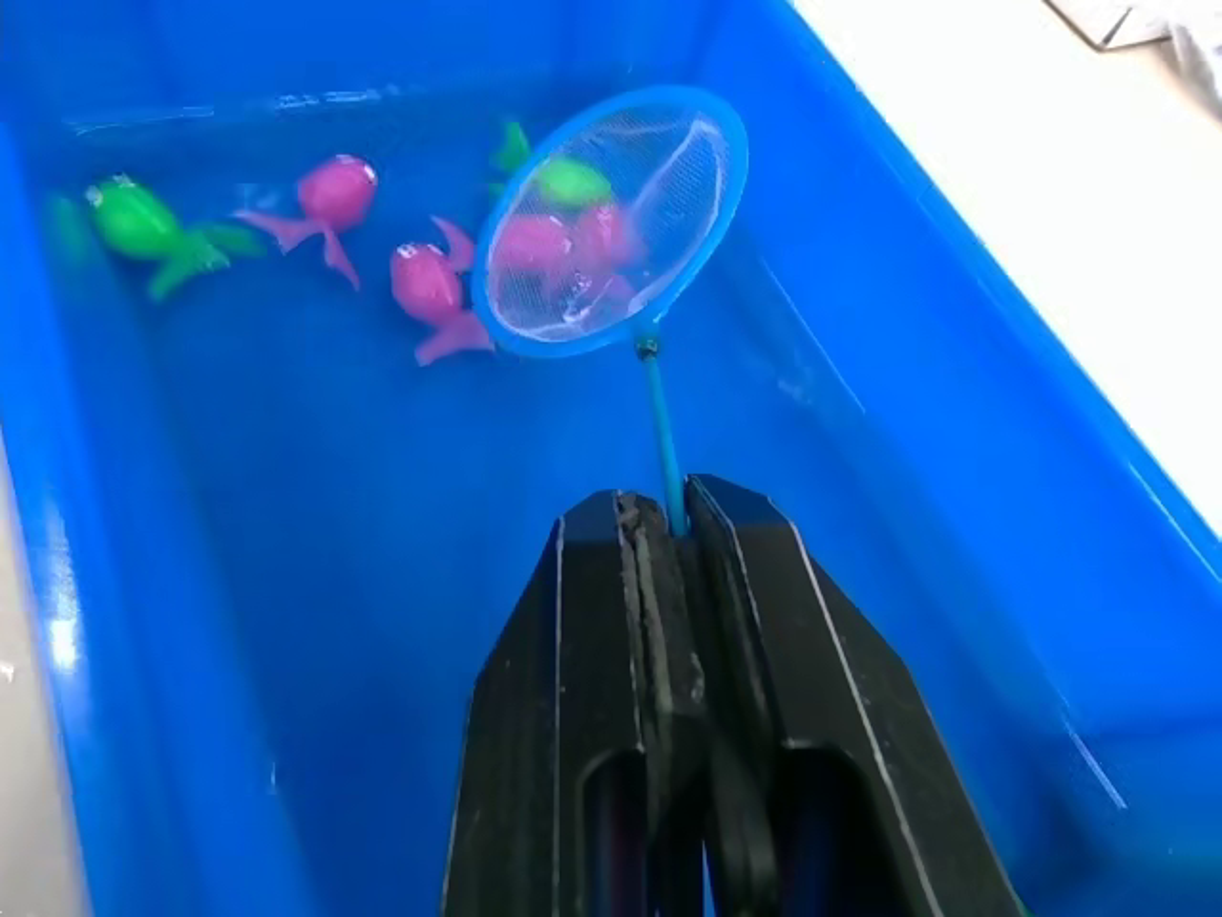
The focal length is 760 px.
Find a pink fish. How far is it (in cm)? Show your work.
Position in the image: (337, 191)
Opposite edges: (303, 239), (346, 154)
Apparent size = √((346 − 303)² + (239 − 154)²) = 95 px
Actual size ≈ 2.7 cm
Distance = focal length × actual size ÷ apparent size = 760 × 2.7 ÷ 95 = 21.6 cm
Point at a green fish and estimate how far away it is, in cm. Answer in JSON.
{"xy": [134, 220], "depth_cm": 18.5}
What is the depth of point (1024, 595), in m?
0.181
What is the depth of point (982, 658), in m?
0.187
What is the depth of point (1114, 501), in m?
0.160
